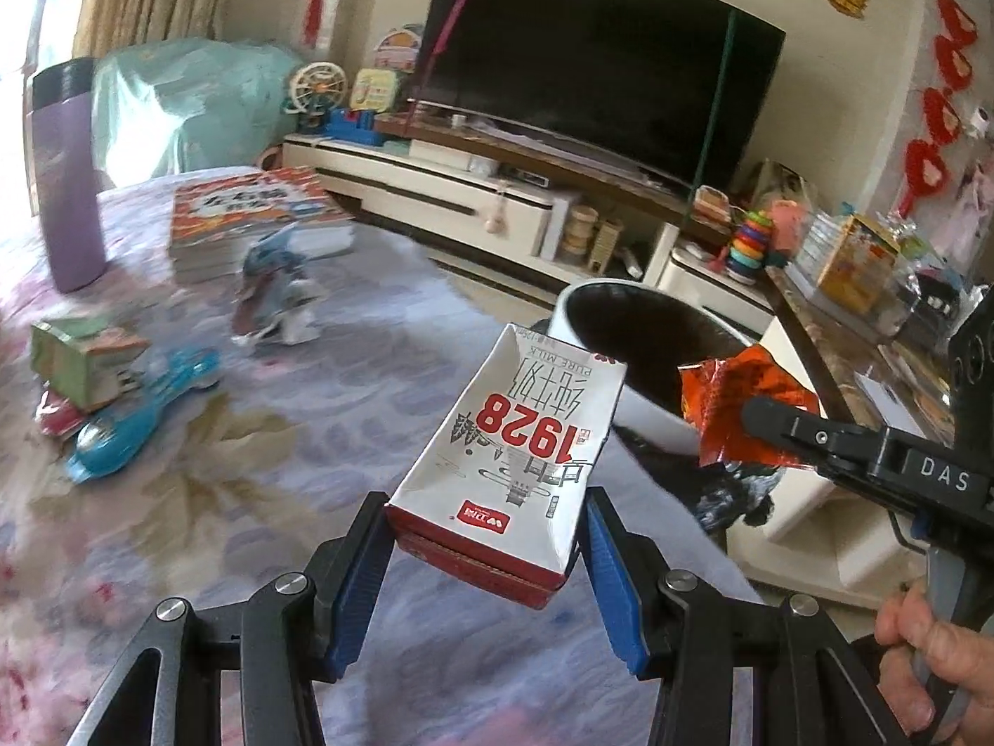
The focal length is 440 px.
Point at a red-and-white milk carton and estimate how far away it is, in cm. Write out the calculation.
Location: (516, 462)
Edges: (446, 418), (588, 479)
Apparent size = sqrt((588 - 446)^2 + (479 - 418)^2) = 155 px
Actual size ≈ 4.4 cm
Distance from the camera = focal length * actual size / apparent size = 440 * 4.4 / 155 = 12.5 cm
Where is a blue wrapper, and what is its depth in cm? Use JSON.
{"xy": [128, 424], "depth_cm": 15.9}
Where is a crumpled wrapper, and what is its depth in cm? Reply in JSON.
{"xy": [273, 298], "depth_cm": 23.6}
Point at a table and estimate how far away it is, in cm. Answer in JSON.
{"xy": [150, 525], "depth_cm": 14.1}
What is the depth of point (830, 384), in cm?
54.1
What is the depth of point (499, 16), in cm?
105.5
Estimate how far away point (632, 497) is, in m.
0.21
